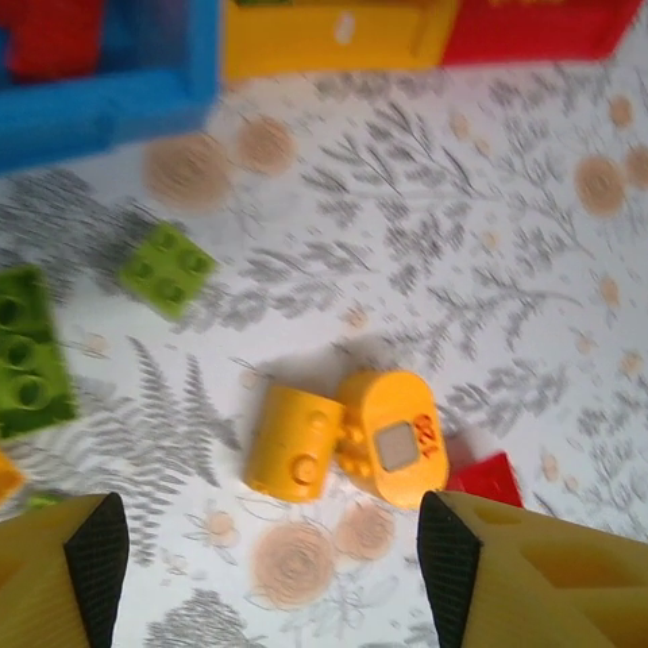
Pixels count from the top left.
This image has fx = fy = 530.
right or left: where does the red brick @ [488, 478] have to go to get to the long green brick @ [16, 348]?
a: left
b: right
a
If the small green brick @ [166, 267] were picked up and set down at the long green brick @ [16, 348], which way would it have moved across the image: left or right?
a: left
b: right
a
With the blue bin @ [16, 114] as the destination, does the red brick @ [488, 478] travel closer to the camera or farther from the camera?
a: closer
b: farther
a
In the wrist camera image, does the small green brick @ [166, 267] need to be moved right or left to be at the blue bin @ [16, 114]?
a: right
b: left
b
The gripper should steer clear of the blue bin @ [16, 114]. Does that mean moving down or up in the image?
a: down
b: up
a
